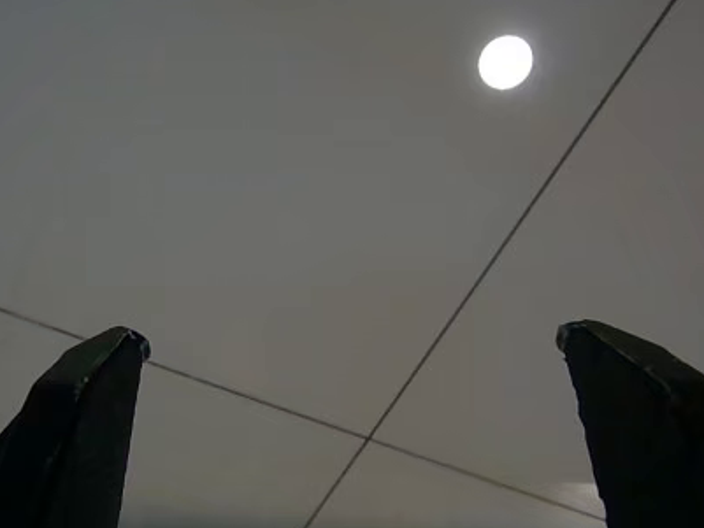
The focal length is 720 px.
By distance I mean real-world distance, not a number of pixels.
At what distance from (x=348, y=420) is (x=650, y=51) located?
0.474 meters

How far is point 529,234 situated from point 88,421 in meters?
0.643

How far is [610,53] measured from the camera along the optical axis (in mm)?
600

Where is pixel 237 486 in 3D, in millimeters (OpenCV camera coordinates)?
(-138, 269, 855)

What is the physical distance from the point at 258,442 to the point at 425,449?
192 mm

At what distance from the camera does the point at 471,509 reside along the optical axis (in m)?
0.886

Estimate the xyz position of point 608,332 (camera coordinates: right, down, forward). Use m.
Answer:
(0.036, 0.010, 0.105)

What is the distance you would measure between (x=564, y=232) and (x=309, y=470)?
0.400 m

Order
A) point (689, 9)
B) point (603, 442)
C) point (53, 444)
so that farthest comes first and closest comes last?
1. point (689, 9)
2. point (603, 442)
3. point (53, 444)

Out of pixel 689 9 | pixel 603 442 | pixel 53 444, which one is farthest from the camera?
pixel 689 9

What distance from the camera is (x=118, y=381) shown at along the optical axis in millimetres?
93

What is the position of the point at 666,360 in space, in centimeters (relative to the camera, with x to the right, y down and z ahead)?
(3.9, 1.2, 9.3)

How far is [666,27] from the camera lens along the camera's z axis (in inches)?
23.36

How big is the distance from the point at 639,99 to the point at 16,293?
0.628 meters

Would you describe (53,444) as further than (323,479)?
No

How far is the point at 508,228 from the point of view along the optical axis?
68.5cm

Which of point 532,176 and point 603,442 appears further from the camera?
point 532,176

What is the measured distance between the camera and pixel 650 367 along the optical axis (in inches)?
3.57

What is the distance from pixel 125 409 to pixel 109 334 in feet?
0.042

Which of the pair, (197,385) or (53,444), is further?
(197,385)

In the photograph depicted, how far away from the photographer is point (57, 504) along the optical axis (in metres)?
0.070

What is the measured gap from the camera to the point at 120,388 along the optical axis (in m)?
0.094

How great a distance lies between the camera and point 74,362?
3.62 inches
